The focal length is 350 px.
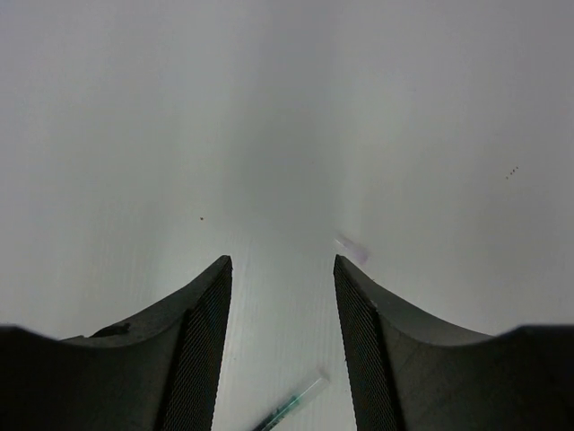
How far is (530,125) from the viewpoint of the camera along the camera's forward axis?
0.999 feet

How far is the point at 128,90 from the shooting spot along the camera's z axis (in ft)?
1.19

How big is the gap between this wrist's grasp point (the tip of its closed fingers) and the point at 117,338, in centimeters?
8.8

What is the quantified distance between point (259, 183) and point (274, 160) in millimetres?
26

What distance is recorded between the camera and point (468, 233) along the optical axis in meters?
0.30

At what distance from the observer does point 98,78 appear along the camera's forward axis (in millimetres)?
368

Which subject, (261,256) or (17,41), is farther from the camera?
(17,41)

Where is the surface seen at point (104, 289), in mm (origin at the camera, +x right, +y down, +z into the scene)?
(-179, 72, 343)

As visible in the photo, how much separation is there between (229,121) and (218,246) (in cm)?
12.2

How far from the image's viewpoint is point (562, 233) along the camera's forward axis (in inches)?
11.53

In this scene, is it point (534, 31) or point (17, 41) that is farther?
point (17, 41)

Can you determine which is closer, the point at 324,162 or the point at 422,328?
the point at 422,328

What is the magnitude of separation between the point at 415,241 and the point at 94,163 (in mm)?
324

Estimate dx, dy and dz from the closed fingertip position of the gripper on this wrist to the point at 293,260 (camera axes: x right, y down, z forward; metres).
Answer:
(0.010, 0.020, 0.172)

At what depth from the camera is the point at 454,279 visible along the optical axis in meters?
0.30

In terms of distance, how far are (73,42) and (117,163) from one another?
0.15 m

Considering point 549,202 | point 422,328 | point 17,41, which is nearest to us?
point 422,328

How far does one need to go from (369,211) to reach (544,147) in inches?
6.32

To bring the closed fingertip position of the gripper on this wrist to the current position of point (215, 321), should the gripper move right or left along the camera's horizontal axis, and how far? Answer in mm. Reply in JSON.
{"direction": "left", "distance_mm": 21}

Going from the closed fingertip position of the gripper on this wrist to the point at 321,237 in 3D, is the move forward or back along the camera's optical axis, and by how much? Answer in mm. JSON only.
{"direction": "forward", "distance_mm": 171}

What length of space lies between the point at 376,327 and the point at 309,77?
0.30 meters

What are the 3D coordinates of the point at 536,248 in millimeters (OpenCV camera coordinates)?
(213, 27, 294)

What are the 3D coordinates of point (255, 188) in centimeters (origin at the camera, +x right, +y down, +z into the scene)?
(-2.9, -2.7, 33.3)

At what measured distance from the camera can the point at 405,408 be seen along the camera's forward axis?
6.7 centimetres

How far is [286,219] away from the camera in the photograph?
325 millimetres

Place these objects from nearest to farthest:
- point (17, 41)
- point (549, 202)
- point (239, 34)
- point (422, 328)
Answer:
point (422, 328)
point (549, 202)
point (239, 34)
point (17, 41)

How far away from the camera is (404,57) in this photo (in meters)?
0.33
